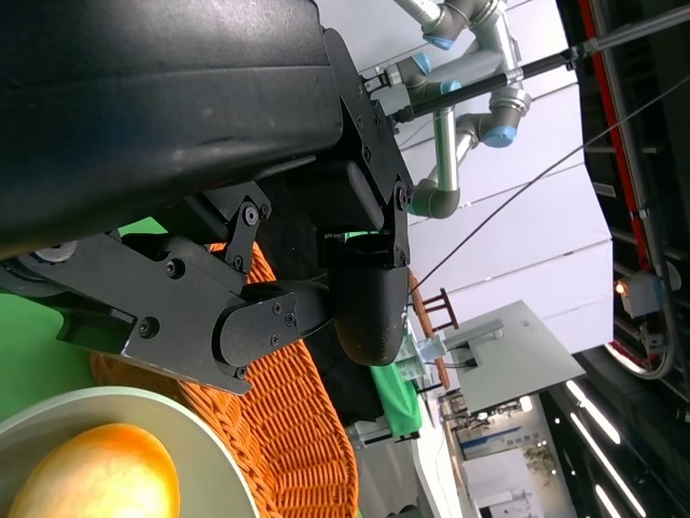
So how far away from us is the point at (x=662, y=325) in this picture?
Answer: Approximately 409.2 centimeters.
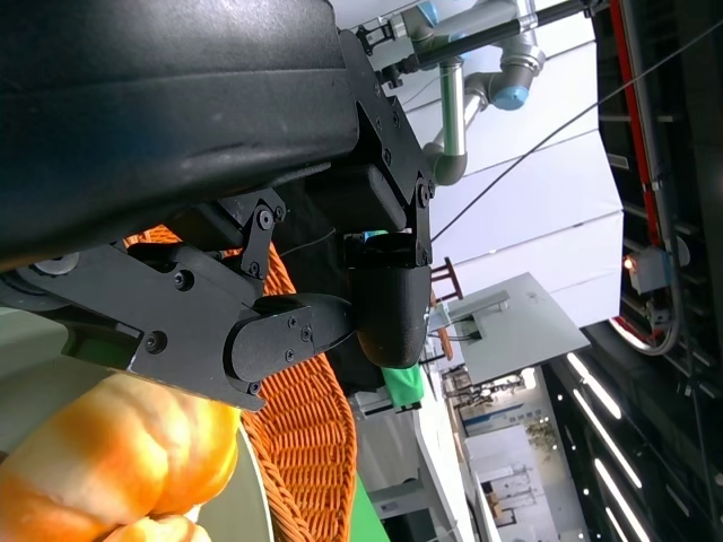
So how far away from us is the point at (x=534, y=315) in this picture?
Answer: Approximately 146.8 centimeters.
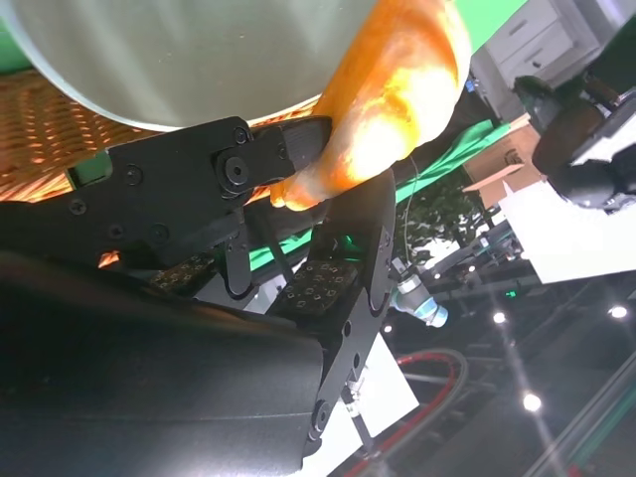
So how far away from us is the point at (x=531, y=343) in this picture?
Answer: Approximately 433.9 centimeters.
